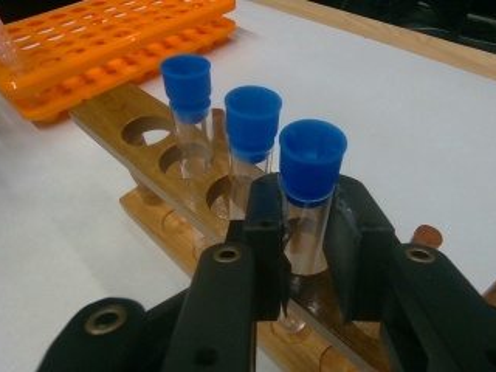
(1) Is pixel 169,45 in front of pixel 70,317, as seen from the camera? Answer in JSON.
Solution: {"value": false}
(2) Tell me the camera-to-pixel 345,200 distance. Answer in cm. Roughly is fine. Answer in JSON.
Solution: {"value_cm": 8}
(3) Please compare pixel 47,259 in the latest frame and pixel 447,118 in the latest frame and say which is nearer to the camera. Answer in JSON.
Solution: {"value": "pixel 47,259 in the latest frame"}
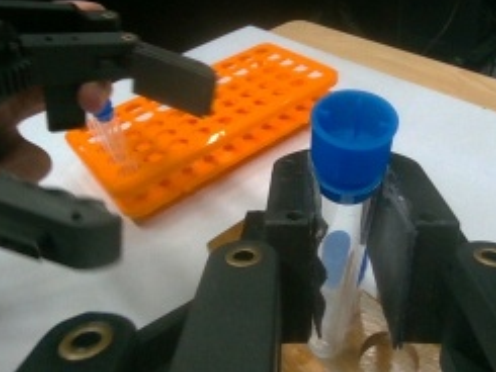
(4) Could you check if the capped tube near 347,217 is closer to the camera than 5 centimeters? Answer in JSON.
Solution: {"value": false}
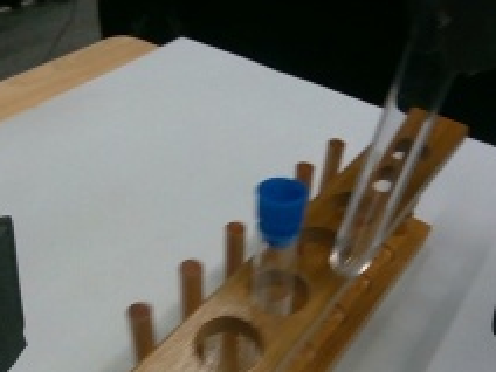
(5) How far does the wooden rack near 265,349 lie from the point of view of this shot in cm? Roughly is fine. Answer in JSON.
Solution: {"value_cm": 16}
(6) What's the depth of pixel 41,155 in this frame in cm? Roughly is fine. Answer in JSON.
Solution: {"value_cm": 38}
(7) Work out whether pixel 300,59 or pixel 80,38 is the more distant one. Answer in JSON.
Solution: {"value": "pixel 80,38"}
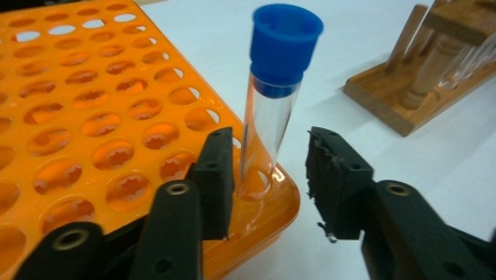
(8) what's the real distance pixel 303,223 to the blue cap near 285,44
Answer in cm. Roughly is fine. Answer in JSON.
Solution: {"value_cm": 12}
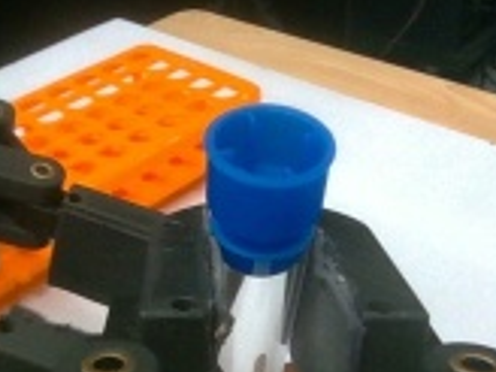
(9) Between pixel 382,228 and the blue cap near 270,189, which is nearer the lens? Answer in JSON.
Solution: {"value": "blue cap near 270,189"}
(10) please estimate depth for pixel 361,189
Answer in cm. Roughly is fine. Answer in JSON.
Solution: {"value_cm": 41}
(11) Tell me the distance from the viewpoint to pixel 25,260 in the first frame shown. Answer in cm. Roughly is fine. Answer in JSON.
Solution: {"value_cm": 22}
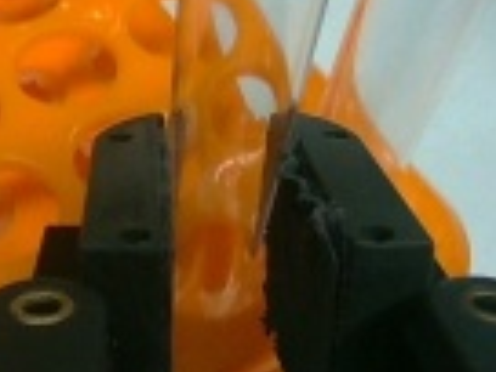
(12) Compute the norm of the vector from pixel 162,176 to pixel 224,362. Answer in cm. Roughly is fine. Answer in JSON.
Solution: {"value_cm": 2}
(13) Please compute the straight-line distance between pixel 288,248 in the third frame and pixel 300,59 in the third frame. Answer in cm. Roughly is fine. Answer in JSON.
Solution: {"value_cm": 102}
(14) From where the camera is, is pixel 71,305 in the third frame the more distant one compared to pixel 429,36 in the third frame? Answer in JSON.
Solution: {"value": true}
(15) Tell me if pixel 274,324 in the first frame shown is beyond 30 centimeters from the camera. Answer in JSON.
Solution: {"value": false}
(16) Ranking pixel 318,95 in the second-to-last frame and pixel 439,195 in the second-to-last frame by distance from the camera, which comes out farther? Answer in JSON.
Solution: {"value": "pixel 318,95 in the second-to-last frame"}
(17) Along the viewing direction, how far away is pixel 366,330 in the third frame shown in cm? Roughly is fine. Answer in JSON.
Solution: {"value_cm": 28}
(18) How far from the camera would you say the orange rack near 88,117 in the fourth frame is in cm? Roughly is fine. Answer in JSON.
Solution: {"value_cm": 13}
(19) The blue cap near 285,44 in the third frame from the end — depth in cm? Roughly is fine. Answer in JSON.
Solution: {"value_cm": 5}
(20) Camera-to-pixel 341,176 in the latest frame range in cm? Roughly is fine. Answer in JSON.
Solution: {"value_cm": 9}
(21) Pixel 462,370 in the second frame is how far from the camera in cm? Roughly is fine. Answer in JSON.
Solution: {"value_cm": 7}
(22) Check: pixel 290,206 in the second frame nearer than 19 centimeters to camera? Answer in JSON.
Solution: {"value": true}
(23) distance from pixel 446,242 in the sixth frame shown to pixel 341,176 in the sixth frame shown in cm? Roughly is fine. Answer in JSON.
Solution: {"value_cm": 3}
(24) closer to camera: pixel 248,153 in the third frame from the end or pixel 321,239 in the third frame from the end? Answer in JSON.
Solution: {"value": "pixel 248,153 in the third frame from the end"}
